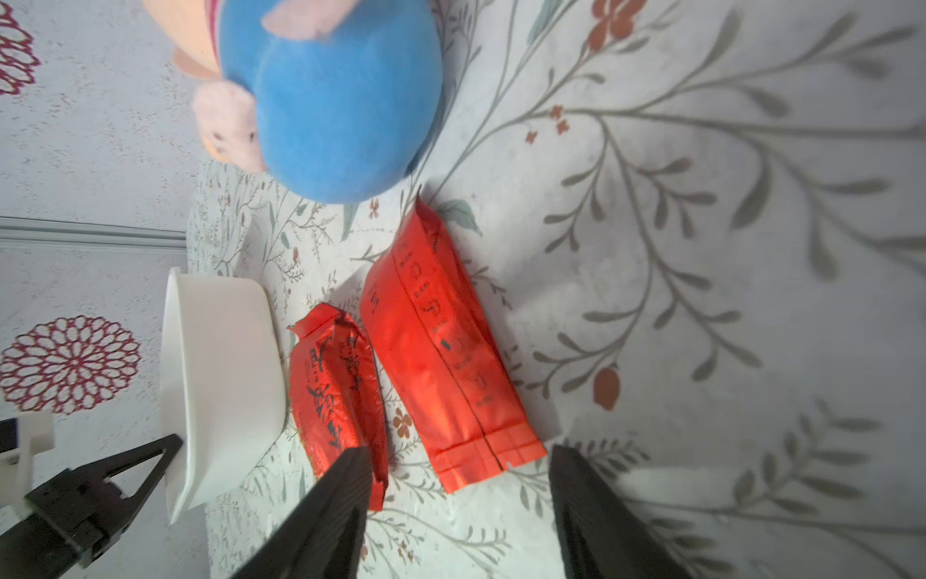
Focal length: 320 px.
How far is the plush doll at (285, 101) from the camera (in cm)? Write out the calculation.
Actual size ≈ 7.8 cm
Edges: (194, 101), (438, 101)
Apparent size = 438 - 194 = 244 px
Depth = focal length × actual size / apparent size = 320 × 7.8 / 244 = 10.2 cm
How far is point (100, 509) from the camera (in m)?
0.30
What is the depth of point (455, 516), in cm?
13.3
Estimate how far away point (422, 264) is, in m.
0.12
